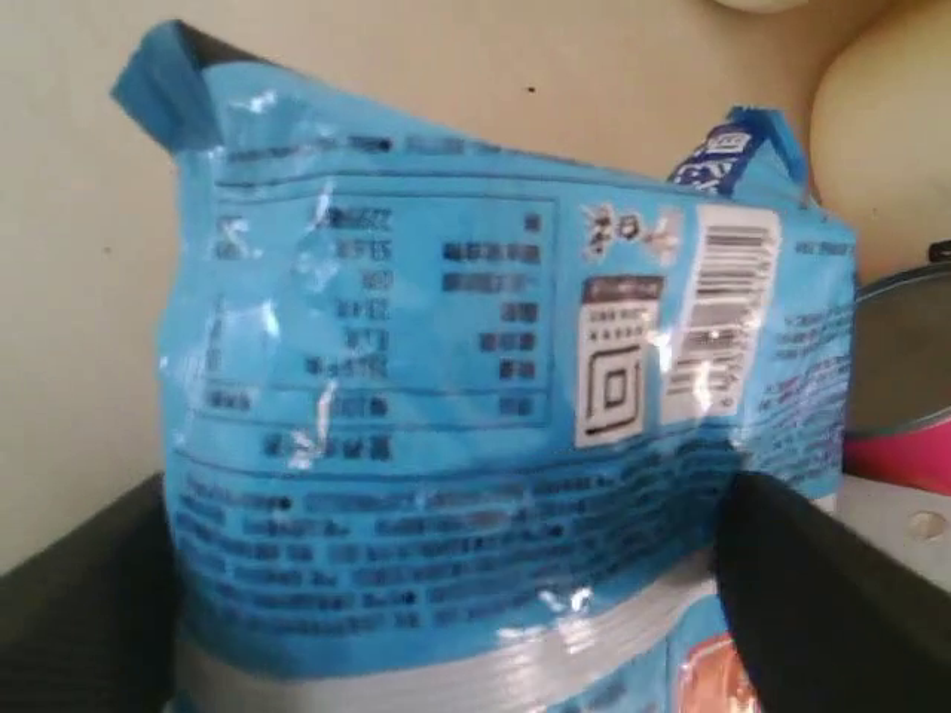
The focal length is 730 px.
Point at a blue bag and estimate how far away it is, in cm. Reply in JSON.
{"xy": [445, 343], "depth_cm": 8.4}
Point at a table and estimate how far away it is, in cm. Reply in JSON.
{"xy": [75, 296], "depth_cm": 12.3}
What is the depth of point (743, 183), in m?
0.14
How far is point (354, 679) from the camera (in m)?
0.09
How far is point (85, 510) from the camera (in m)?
0.12
